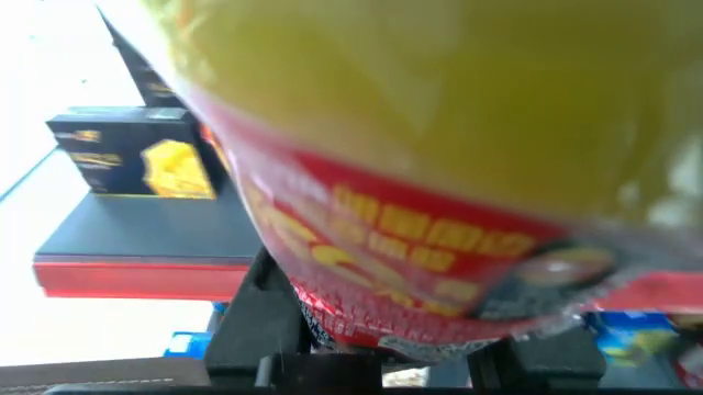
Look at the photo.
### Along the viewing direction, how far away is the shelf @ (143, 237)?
37.5 cm.

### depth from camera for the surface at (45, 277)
36.6 cm.

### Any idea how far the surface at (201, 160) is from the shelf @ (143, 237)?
10.2 cm.

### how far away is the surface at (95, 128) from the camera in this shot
35.5 cm.

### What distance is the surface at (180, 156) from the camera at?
36.9 cm.

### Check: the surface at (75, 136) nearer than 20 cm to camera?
Nope.

